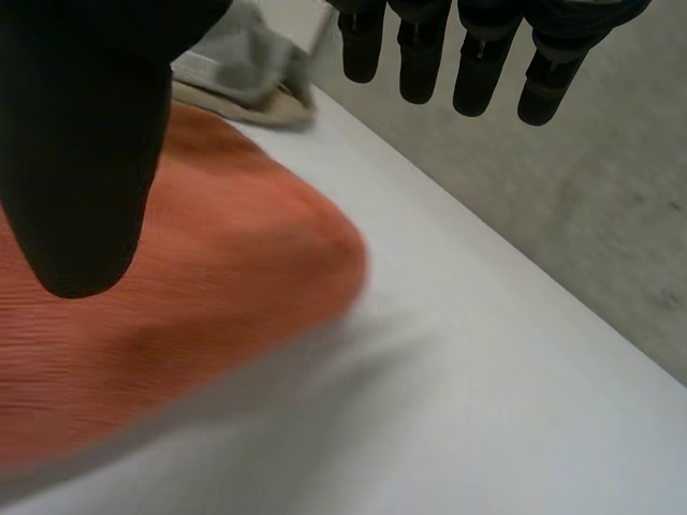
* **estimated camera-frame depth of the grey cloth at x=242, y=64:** 18.2 in.
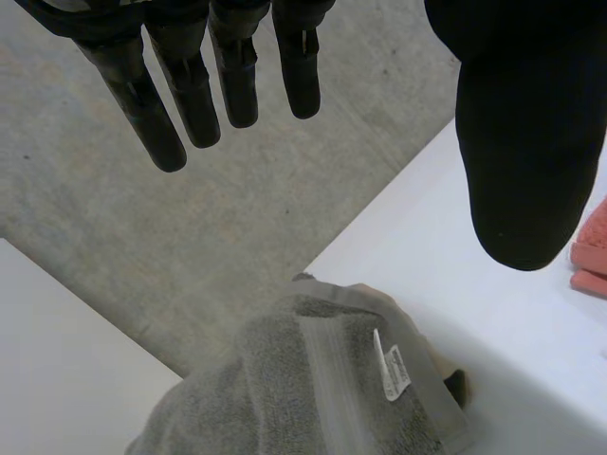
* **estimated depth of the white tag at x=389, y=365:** 11.1 in.
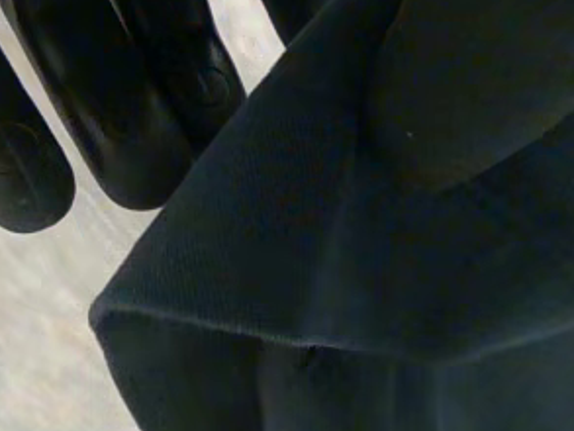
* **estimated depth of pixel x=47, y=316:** 28.0 in.
